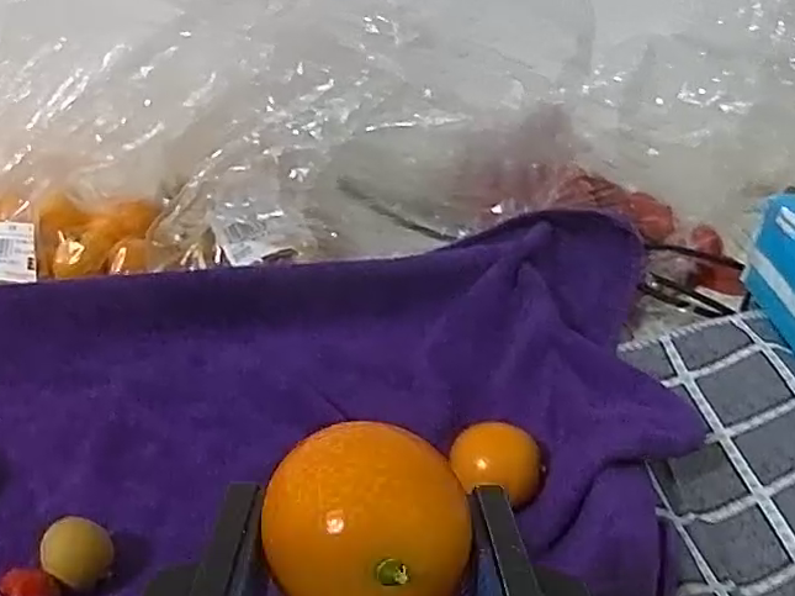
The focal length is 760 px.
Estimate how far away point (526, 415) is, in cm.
30.0
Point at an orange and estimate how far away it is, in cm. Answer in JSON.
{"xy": [365, 544], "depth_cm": 9.8}
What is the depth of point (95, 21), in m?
0.401
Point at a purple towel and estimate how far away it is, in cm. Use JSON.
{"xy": [205, 363], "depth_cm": 36.1}
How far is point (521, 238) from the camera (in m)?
0.372
